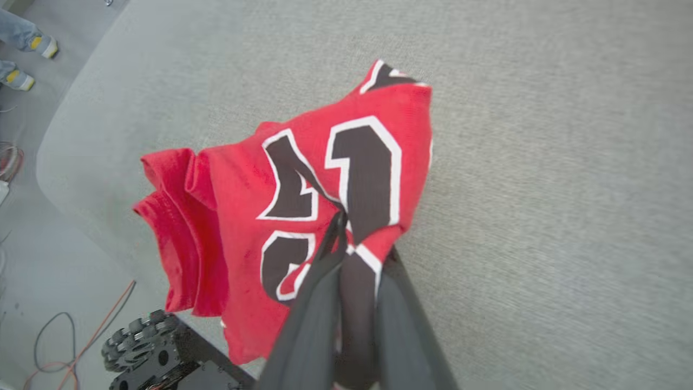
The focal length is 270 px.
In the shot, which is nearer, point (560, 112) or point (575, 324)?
point (575, 324)

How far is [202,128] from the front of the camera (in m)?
0.279

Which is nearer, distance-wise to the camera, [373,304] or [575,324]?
[373,304]

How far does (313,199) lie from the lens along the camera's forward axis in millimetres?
103

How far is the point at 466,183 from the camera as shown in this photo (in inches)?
7.28

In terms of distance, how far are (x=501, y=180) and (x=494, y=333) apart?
98 mm

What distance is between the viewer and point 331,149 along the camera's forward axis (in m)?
0.080

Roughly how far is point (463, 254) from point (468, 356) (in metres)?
0.062

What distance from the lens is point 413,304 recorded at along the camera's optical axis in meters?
0.061

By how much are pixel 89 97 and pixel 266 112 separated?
1.103 ft

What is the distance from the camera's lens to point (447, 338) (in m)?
0.169

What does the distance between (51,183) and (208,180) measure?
414 millimetres

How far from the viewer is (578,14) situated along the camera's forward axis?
198 mm

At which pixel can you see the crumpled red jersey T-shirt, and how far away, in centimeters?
(227,216), 12.3 centimeters

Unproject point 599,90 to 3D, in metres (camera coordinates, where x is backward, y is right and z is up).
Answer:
(-0.176, 0.177, 0.071)

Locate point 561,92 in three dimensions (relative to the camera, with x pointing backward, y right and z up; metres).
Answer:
(-0.183, 0.153, 0.071)

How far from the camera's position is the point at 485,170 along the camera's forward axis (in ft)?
0.602

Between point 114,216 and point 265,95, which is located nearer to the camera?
point 265,95
